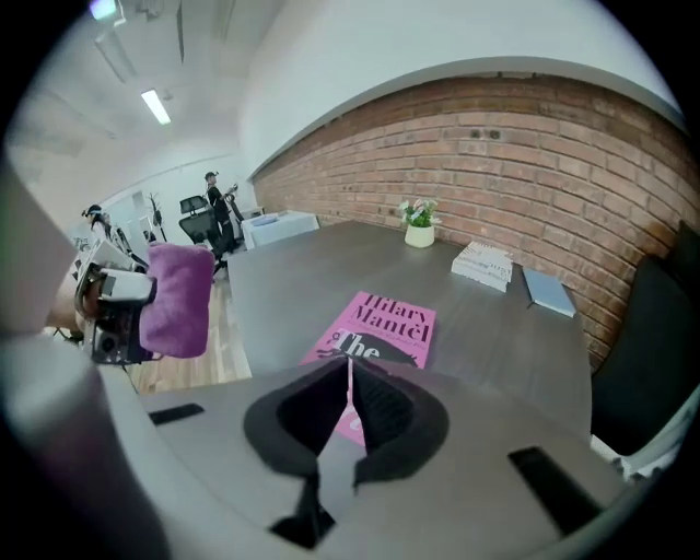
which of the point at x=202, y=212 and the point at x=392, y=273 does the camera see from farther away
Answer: the point at x=202, y=212
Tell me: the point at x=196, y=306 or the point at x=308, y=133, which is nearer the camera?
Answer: the point at x=196, y=306
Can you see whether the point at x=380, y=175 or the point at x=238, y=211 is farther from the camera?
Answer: the point at x=238, y=211
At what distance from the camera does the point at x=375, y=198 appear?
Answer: approximately 35in
